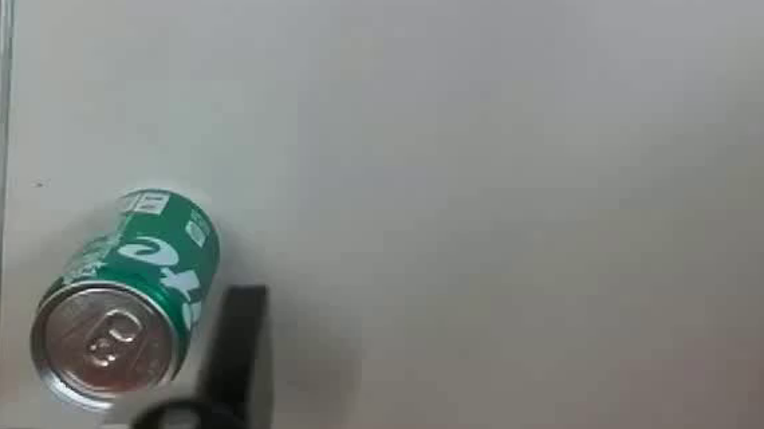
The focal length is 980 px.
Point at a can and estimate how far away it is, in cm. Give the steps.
Position in the image: (122, 302)
Edge pixels: (72, 259), (190, 343)
Apparent span = sqrt((190 - 72)^2 + (343 - 259)^2) = 145 px
Real span ≈ 5.4 cm
Distance = focal length * real span / apparent span = 980 * 5.4 / 145 = 36.5 cm
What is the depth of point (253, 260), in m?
0.46
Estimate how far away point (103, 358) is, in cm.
36.2
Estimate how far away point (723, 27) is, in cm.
41.5
